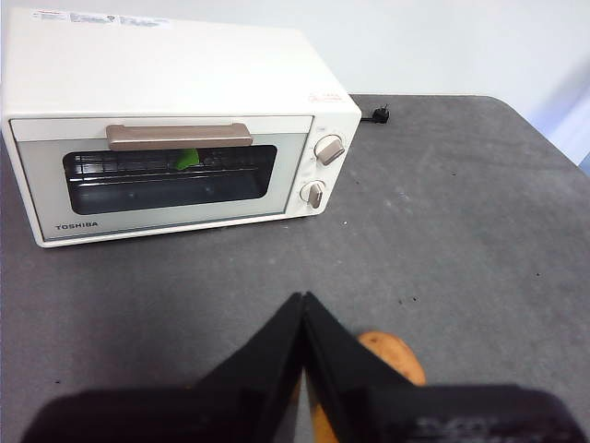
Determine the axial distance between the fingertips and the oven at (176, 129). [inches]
12.2 in or so.
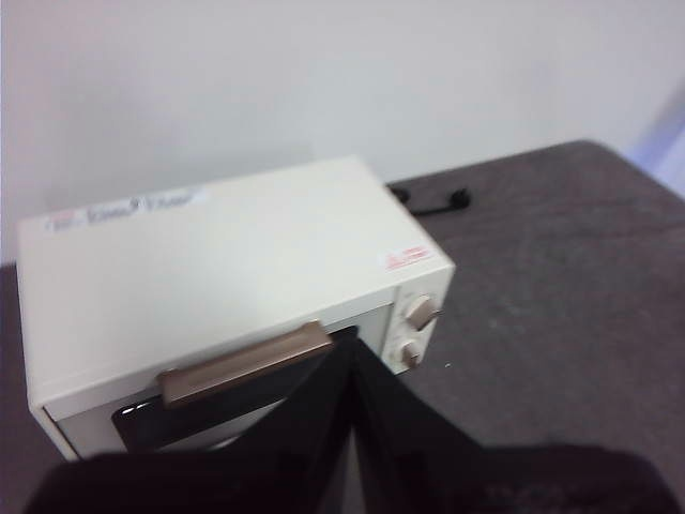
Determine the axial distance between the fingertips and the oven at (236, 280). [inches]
11.2 in or so.
